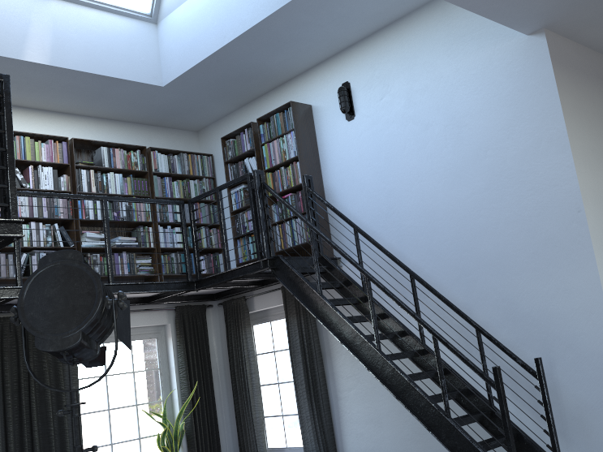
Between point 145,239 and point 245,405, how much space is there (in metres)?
2.10

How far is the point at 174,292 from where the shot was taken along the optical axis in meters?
7.52

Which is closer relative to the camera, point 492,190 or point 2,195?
point 2,195

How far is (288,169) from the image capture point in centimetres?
725

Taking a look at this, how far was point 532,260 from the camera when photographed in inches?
218

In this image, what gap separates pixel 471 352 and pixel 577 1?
2.87m

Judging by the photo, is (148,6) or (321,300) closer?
(321,300)

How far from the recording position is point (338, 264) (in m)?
7.08

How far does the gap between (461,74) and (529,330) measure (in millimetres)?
2213

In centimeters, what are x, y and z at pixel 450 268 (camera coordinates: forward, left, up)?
(611, -127, -36)

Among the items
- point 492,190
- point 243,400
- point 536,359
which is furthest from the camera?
point 243,400

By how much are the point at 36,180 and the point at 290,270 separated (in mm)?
2731

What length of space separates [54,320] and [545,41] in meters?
4.40

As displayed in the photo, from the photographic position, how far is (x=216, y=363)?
833cm

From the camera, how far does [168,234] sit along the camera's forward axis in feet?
26.1

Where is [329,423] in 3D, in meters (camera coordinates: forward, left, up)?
(7.04, -0.27, -1.92)

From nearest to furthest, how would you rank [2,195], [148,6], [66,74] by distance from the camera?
[2,195] < [66,74] < [148,6]

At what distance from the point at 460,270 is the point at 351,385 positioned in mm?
1686

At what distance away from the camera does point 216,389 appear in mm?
8240

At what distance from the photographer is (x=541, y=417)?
203 inches

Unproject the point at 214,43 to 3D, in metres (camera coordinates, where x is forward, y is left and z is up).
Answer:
(6.78, 0.82, 1.72)

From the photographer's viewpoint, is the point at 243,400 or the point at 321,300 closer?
the point at 321,300

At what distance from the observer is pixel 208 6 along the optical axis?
270 inches
